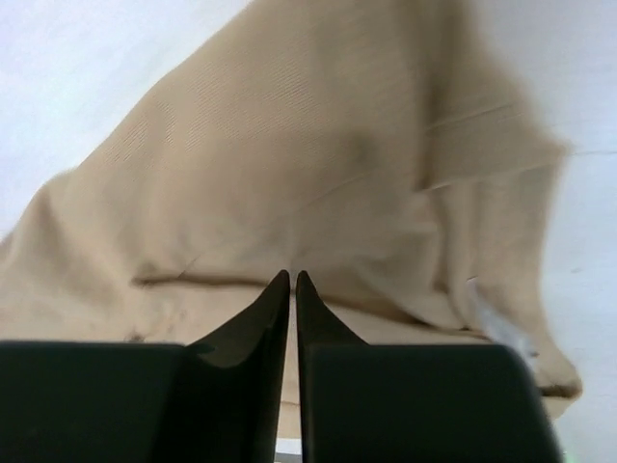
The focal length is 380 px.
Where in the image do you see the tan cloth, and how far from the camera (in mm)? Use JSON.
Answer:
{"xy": [318, 164], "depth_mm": 126}

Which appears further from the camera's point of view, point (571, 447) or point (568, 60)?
point (571, 447)

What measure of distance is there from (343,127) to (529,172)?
61 millimetres

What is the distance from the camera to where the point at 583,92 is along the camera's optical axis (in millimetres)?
102

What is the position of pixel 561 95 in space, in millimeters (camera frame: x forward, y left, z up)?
(103, -70, 39)

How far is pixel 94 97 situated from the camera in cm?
12.5

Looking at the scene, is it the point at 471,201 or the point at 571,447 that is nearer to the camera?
the point at 471,201

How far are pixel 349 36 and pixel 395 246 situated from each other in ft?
0.238

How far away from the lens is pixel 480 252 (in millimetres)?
138

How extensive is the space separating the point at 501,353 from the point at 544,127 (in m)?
0.101

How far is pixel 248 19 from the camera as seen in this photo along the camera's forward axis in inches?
3.99

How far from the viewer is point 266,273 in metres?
0.159

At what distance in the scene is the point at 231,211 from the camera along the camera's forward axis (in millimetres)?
141

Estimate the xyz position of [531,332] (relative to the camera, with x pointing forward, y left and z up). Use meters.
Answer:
(0.167, -0.100, -0.042)

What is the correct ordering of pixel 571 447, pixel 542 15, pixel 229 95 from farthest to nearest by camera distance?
pixel 571 447
pixel 229 95
pixel 542 15

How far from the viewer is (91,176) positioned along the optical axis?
0.458ft

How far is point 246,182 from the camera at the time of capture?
0.133 meters

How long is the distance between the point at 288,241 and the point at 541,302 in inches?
4.32
